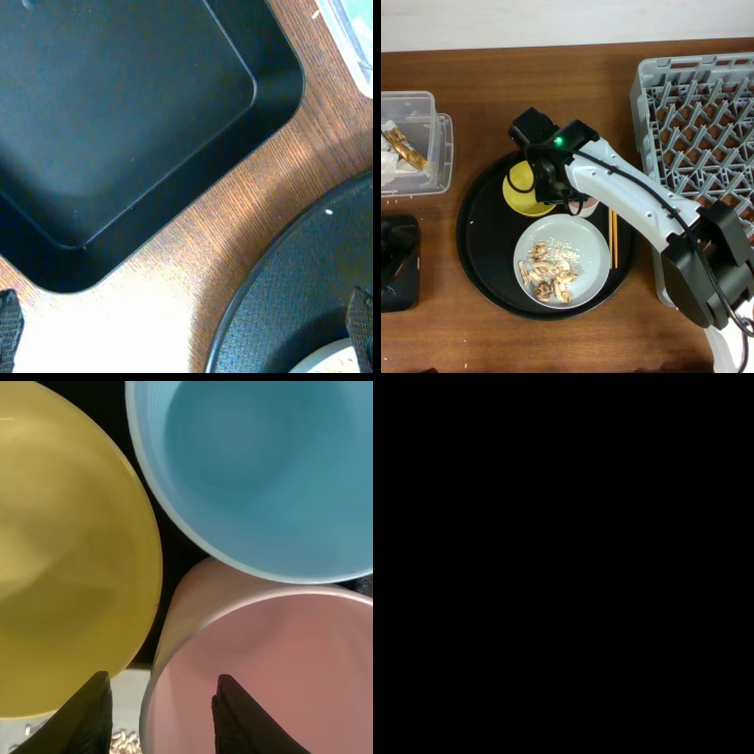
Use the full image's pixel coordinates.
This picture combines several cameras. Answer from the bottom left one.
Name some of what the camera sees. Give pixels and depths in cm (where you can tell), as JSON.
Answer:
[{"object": "pink cup", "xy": [299, 682]}, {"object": "light-blue cup", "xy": [299, 465], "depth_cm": 14.3}]

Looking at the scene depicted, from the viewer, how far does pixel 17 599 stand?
0.156 meters

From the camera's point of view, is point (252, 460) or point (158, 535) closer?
point (158, 535)

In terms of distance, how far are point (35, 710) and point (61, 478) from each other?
0.096 m

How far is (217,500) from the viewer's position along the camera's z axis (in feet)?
0.491

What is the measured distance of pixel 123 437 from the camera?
14.4cm

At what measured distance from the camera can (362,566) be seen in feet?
0.251

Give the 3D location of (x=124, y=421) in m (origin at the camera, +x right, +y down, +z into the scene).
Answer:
(-0.027, -0.063, 0.143)

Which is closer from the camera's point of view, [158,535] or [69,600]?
[158,535]

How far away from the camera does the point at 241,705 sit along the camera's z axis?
74mm

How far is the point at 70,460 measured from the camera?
143 millimetres

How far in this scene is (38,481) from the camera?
0.478 feet

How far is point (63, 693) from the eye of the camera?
126 millimetres

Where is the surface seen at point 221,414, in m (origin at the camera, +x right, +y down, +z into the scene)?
(0.015, -0.065, 0.144)

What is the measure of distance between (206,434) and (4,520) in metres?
0.099

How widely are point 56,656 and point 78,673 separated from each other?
17 millimetres

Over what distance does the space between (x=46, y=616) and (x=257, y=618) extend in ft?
0.334

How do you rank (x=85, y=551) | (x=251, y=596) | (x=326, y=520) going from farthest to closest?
(x=85, y=551)
(x=326, y=520)
(x=251, y=596)
